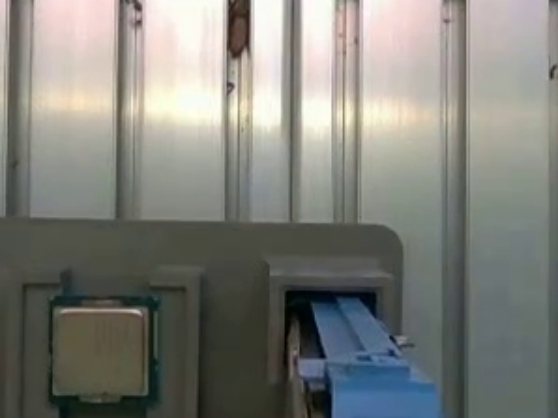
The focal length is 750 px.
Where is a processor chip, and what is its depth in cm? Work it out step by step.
Pixel: (98, 338)
Edges: (101, 300), (101, 402)
Apparent span = 402 - 300 = 102 px
Physical span ≈ 3.4 cm
Depth = focal length * physical span / apparent span = 750 * 3.4 / 102 = 25.0 cm
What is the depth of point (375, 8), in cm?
27.7
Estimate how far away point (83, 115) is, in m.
0.27
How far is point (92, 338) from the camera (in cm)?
24.8
